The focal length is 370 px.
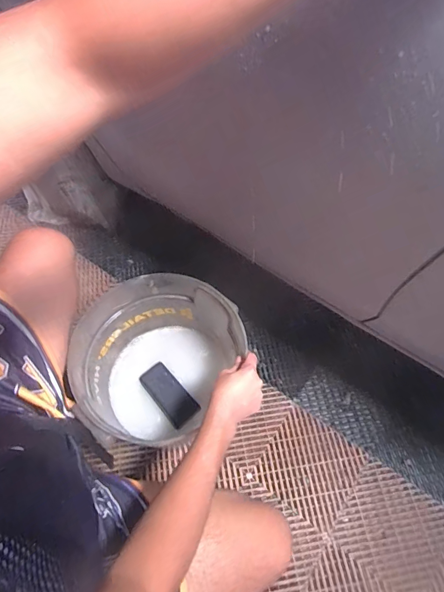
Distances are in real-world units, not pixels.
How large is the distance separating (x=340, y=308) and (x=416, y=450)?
40.5cm

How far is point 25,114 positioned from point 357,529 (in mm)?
907

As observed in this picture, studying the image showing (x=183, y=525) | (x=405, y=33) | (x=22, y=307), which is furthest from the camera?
(x=22, y=307)

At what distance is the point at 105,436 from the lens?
1.978 feet

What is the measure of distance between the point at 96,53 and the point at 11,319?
1.642ft

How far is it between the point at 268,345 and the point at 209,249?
1.042ft

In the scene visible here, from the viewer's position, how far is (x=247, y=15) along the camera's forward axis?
230 mm

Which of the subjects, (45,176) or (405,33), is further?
(45,176)

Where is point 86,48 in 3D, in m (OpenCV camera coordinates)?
(-0.079, -0.144, 0.217)

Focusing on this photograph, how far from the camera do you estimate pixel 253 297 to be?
3.361 ft

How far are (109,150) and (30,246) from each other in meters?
0.296

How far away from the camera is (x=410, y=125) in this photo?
38.2 cm

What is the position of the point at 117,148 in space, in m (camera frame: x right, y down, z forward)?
(-0.224, -0.315, 0.801)

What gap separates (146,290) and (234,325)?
194 mm

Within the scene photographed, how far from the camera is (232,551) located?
533mm

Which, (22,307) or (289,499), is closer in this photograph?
(22,307)

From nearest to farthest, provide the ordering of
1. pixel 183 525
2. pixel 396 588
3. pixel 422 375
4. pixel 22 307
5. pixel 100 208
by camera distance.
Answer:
pixel 183 525 < pixel 22 307 < pixel 396 588 < pixel 422 375 < pixel 100 208

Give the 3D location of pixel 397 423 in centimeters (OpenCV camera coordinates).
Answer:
(41.1, 30.0, 87.7)

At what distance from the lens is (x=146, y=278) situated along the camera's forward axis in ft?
2.373

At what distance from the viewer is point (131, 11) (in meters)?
0.211

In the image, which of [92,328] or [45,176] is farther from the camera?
[45,176]

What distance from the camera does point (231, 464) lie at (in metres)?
0.833

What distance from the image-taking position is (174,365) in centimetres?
82.9
